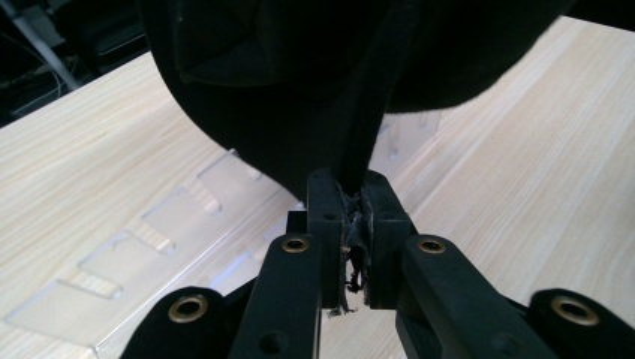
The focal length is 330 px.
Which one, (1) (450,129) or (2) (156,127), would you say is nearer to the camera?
(1) (450,129)

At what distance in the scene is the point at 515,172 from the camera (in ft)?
0.859

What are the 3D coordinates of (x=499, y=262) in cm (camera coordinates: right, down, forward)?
(12.3, 5.6, 21.9)

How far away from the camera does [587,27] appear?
14.71 inches

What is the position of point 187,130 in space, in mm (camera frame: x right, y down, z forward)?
(-135, -51, 338)

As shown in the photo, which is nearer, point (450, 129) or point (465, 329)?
point (465, 329)

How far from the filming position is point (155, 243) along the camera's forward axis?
0.656 feet

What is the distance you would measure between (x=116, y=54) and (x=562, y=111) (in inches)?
39.23

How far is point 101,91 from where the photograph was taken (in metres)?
0.398

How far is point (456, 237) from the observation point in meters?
0.234

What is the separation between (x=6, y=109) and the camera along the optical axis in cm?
130.6

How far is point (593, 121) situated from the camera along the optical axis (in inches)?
11.25

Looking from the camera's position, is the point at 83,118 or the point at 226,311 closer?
the point at 226,311

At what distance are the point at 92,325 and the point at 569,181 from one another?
1.156 feet

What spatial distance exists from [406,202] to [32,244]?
0.311 meters

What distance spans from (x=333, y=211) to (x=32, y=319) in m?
0.187

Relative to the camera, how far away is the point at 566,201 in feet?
0.793

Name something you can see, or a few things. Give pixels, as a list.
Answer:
- black fabric (300, 112)
- clear rack (141, 247)
